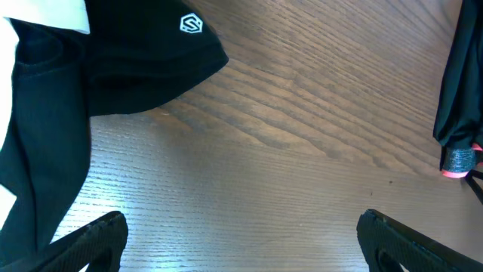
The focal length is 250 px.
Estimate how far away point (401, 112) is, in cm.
33.0
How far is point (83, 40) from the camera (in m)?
0.150
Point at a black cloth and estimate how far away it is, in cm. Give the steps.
Pixel: (456, 132)
Opposite edges: (458, 23), (458, 148)
Size in the image = 148 − 23 = 125 px
Real size ≈ 18.3 cm
Depth = focal length × real size ÷ size in the image = 250 × 18.3 ÷ 125 = 36.6 cm
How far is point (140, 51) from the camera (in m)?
0.176
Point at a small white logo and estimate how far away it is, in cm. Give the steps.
Pixel: (192, 23)
Opposite edges: (180, 23), (202, 23)
Size in the image = 202 − 180 = 22 px
Real size ≈ 1.7 cm
Depth = focal length × real size ÷ size in the image = 250 × 1.7 ÷ 22 = 19.3 cm
